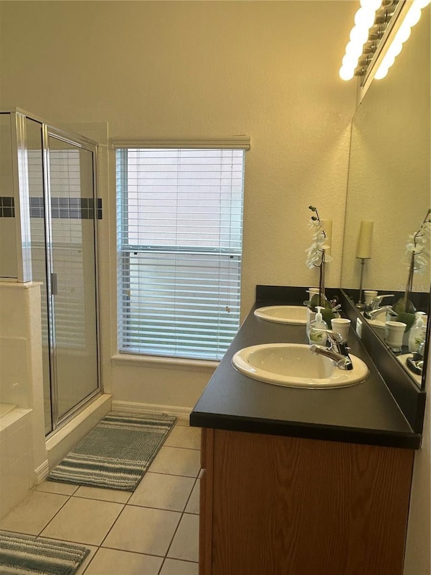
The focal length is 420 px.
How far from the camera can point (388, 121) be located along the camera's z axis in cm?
155

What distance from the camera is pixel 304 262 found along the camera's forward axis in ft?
8.83

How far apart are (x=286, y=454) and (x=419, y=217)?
2.29ft

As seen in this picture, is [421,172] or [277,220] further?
[277,220]

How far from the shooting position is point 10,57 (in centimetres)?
281

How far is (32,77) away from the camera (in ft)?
9.23

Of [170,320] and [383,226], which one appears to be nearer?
[383,226]

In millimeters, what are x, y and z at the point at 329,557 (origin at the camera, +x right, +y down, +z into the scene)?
(289, 683, 1073)

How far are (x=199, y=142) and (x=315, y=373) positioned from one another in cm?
171

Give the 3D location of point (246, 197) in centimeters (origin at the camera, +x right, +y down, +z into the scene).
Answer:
(20, -57, 270)

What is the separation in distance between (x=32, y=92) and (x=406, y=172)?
257cm

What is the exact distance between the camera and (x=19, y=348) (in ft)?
6.78

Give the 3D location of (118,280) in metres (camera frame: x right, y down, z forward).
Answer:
(-0.67, -0.05, 2.94)

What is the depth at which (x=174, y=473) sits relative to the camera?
228cm

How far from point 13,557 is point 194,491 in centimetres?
83

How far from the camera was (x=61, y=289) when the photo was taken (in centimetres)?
254

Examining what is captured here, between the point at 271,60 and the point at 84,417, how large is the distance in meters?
2.47

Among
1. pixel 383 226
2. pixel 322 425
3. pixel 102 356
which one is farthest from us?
pixel 102 356

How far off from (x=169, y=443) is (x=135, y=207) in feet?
5.07

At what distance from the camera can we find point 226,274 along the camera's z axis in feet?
9.40

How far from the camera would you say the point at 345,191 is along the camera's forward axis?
2.58 metres

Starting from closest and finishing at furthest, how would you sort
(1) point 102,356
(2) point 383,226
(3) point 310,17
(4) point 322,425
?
1. (4) point 322,425
2. (2) point 383,226
3. (3) point 310,17
4. (1) point 102,356

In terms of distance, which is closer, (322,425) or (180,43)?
(322,425)
